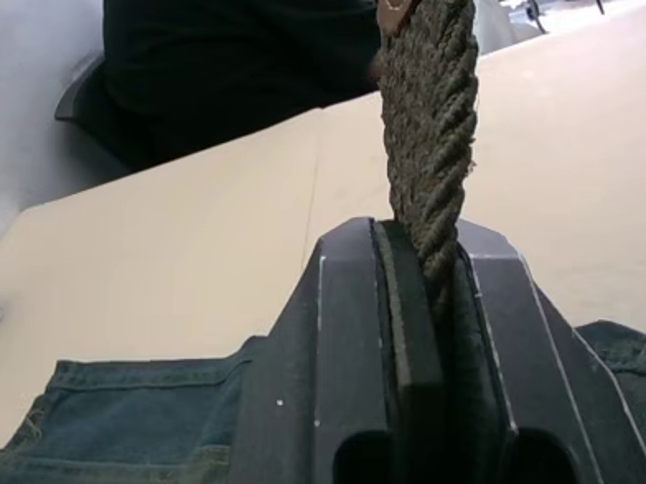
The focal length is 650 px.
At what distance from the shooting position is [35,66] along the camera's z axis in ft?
3.05

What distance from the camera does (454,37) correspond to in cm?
7.3

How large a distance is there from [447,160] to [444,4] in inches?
0.73

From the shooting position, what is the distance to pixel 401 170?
8.7cm

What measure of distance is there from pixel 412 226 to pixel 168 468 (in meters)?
0.34

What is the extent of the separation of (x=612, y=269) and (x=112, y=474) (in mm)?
315

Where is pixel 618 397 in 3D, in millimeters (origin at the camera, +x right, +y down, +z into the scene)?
(29, 15, 62)

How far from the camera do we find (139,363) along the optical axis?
46.9cm

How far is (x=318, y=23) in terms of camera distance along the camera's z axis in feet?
2.87

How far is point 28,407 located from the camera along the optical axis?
1.603ft

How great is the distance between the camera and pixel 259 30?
88.6 centimetres

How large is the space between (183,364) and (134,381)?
0.04 meters

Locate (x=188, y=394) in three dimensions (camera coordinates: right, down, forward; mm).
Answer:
(-86, 97, 423)

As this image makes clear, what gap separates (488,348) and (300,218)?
500 mm

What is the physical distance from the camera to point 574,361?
2.49 inches

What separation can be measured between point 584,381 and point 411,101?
41mm

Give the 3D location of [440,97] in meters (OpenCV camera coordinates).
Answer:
(0.013, -0.016, 0.074)

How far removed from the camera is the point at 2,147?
0.83 metres
